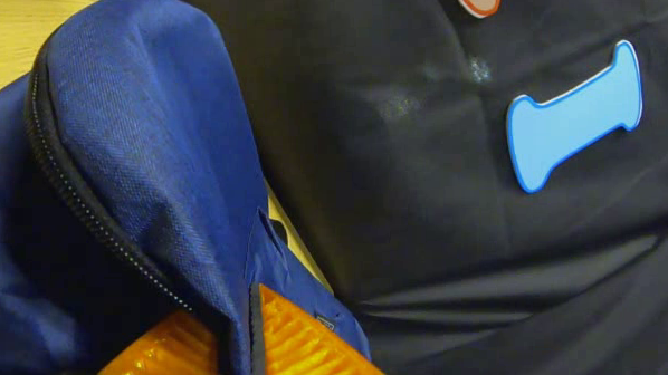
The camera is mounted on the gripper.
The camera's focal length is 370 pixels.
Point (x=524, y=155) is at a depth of 46.4 centimetres.
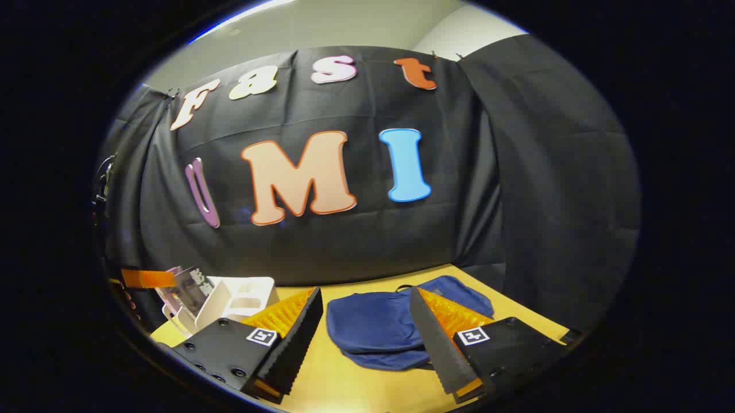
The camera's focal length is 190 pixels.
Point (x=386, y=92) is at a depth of 59.7 centimetres.
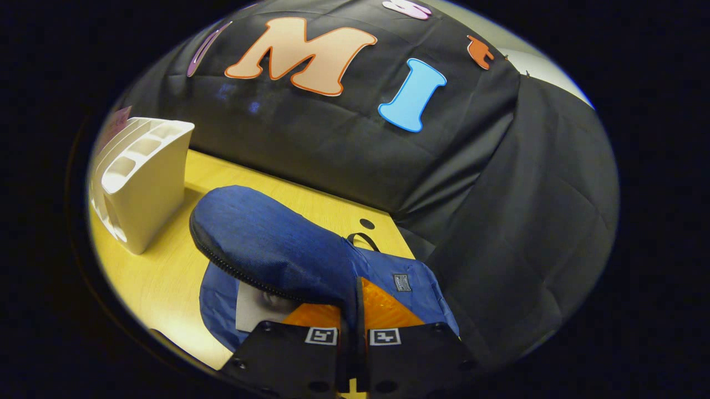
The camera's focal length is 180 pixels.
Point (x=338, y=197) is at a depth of 63.3 centimetres.
